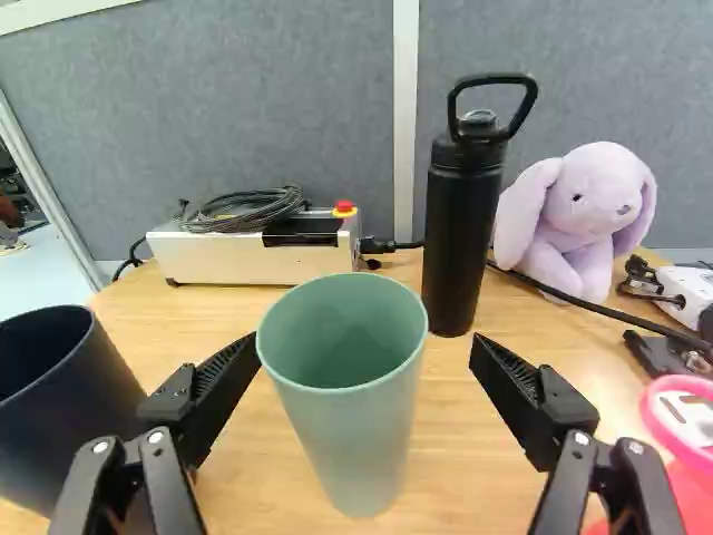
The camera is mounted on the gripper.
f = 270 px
### I want to know how far the black bottle at x=460, y=222 is from the camera. Use a full sentence.
The photo places the black bottle at x=460, y=222 at a depth of 25.4 cm.

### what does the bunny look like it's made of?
it looks like soft, plush fabric.

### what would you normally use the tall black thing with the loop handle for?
carrying and drinking water

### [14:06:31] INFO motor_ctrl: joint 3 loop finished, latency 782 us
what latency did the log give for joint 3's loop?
the log gave a latency of 782 us.

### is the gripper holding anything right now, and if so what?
nothing, it's open around the green cup

### From where this photo was taken, how far away is the pale green cup at x=354, y=435? Use a full sentence.
In camera coordinates, the pale green cup at x=354, y=435 has a depth of 11.9 cm.

